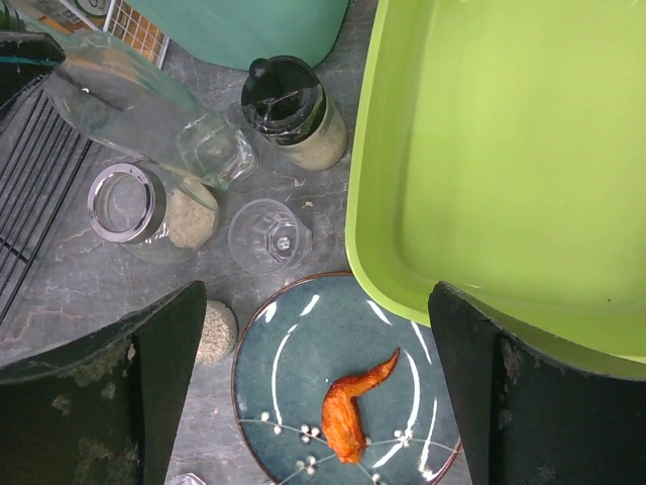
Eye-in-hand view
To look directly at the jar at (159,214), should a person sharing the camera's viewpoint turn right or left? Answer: Left
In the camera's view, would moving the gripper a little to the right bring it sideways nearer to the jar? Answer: No
